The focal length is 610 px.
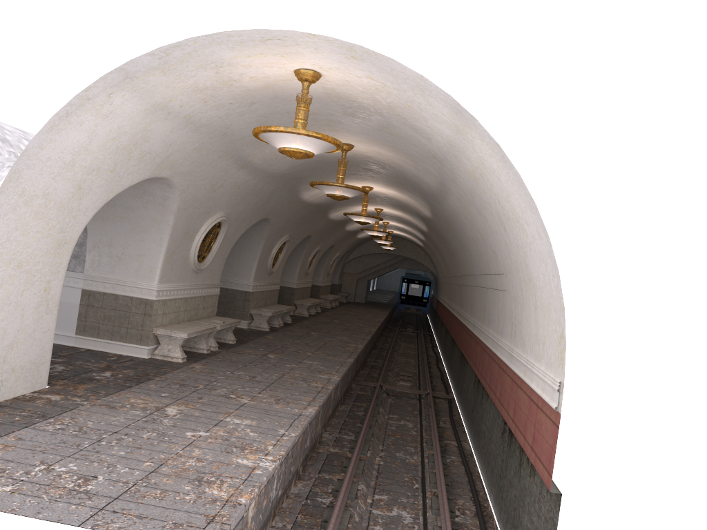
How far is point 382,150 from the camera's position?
33.0 feet

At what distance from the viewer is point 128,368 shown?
9.16m

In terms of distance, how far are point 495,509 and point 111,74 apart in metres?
7.02

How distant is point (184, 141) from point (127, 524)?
5.23m

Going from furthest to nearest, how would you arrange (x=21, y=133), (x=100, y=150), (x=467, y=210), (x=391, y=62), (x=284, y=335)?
(x=284, y=335), (x=21, y=133), (x=467, y=210), (x=100, y=150), (x=391, y=62)

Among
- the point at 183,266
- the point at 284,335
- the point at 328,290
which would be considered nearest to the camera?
the point at 183,266

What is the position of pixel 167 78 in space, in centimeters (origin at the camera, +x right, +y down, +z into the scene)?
(-192, -193, 633)

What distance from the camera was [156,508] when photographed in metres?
4.50

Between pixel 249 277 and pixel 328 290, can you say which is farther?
pixel 328 290

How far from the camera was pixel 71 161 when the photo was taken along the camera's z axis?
21.5ft

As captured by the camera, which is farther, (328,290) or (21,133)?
(328,290)

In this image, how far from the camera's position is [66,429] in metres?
5.97

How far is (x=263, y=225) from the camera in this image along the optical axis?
50.4 ft

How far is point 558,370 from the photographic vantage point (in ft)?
17.9

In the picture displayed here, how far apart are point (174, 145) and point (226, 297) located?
8.55 metres

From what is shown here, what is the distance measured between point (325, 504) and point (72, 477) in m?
3.65

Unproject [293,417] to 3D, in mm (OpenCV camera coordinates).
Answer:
(-746, 1909, 7644)

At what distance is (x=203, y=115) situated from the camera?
766cm

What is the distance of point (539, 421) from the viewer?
5985mm

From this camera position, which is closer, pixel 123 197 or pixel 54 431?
pixel 54 431

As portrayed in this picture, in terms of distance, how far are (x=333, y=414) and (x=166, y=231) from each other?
489 cm

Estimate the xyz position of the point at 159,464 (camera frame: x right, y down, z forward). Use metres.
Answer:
(-1.71, 1.76, 5.40)

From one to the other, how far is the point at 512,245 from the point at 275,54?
3424mm
